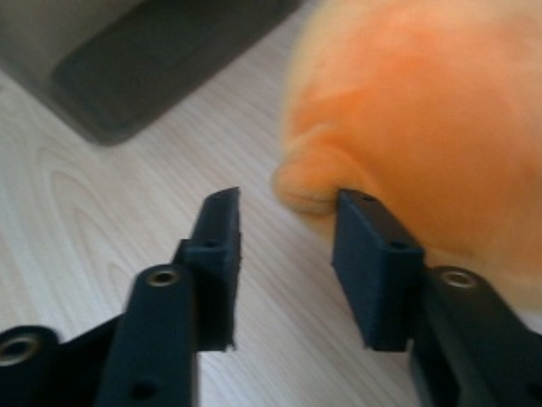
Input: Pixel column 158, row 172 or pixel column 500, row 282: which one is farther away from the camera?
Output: pixel column 158, row 172
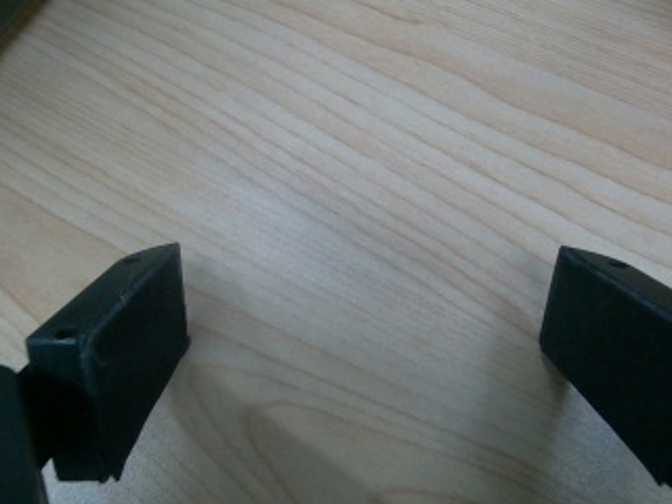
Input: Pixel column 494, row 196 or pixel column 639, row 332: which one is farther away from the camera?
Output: pixel column 494, row 196
